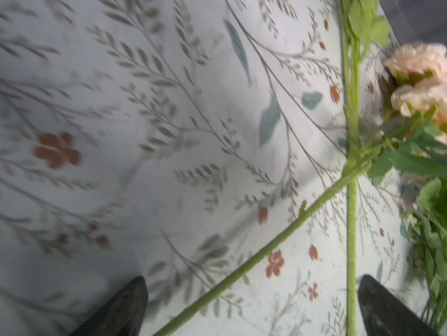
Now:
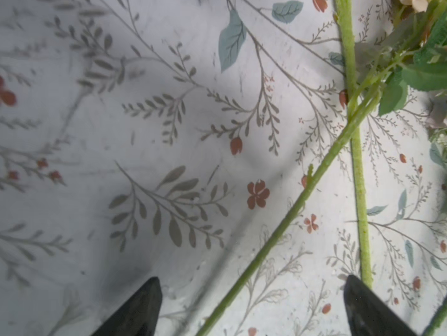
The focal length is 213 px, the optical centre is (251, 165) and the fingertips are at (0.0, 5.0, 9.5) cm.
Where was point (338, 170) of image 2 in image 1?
[337, 241]
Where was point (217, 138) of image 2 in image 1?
[249, 208]
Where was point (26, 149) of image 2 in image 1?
[81, 211]
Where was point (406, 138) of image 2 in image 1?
[385, 215]
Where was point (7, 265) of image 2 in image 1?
out of view
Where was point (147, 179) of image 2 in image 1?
[186, 246]
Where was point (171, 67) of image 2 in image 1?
[220, 139]
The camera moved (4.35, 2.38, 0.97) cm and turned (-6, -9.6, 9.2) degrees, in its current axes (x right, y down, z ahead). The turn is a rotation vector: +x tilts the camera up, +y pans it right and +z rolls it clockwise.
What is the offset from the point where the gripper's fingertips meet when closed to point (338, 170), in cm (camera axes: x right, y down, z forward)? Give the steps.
Same point in image 1: (337, 241)
Lens distortion: small
Corrected for the turn = (337, 241) rotated by (6, 9.6, -9.2) degrees = (389, 204)
Parallax in x = 389 − 338 = 51 px
Pixels from centre = 389 − 251 = 138 px
Depth = (focal length × move right − pixels from centre × move ahead) ÷ parallax = (213 × 4.35 − 138 × 0.97) ÷ 51 = (926.55 − 133.86) ÷ 51 = 792.69 ÷ 51 = 15.5 cm
Right of the camera = (x − centre x) × depth ÷ focal length = (338 − 251) × 15.5 ÷ 213 = 6.3 cm
Down from the camera = (y − centre y) × depth ÷ focal length = (170 − 165) × 15.5 ÷ 213 = 0.4 cm
Offset = (right, down, depth) − fingertips = (6.3, 0.4, 15.5) − (0.0, 5.0, 9.5) = (6.3, -4.6, 6.0) cm
Would the fingertips close on that exact spot? no
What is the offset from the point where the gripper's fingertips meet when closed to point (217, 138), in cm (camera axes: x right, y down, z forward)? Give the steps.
Same point in image 1: (249, 208)
Lens distortion: small
Corrected for the turn = (249, 208) rotated by (6, 9.6, -9.2) degrees = (290, 183)
Parallax in x = 290 − 217 = 73 px
Pixels from centre = 290 − 251 = 39 px
Depth = (focal length × move right − pixels from centre × move ahead) ÷ parallax = (213 × 4.35 − 39 × 0.97) ÷ 73 = (926.55 − 37.83) ÷ 73 = 888.72 ÷ 73 = 12.2 cm
Right of the camera ≈ -1.9 cm
Down from the camera ≈ -1.4 cm
Offset = (right, down, depth) − fingertips = (-1.9, -1.4, 12.2) − (0.0, 5.0, 9.5) = (-1.9, -6.4, 2.7) cm
Would the fingertips close on that exact spot? no
